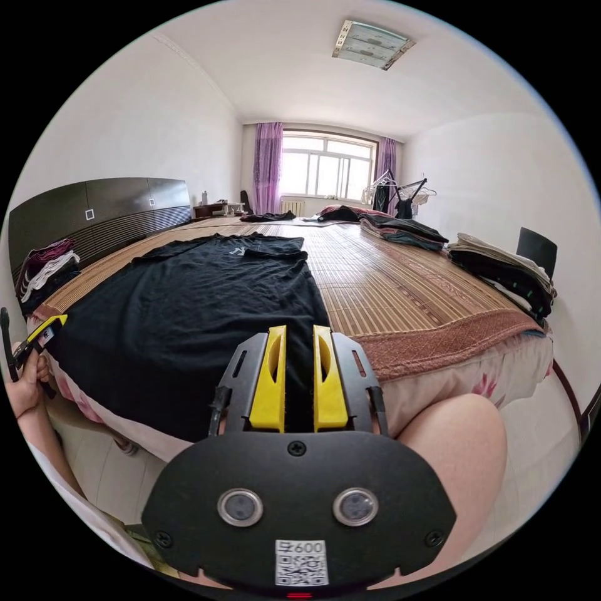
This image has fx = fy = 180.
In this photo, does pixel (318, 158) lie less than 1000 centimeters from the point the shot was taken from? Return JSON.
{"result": true}

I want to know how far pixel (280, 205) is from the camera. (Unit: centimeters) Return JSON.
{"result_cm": 590.1}

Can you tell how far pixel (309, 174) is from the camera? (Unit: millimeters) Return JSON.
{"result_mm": 5334}

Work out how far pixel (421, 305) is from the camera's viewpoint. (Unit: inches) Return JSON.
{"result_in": 20.8}

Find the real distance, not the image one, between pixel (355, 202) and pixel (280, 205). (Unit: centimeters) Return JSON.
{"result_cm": 280.8}

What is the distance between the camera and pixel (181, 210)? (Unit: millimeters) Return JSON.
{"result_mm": 2700}

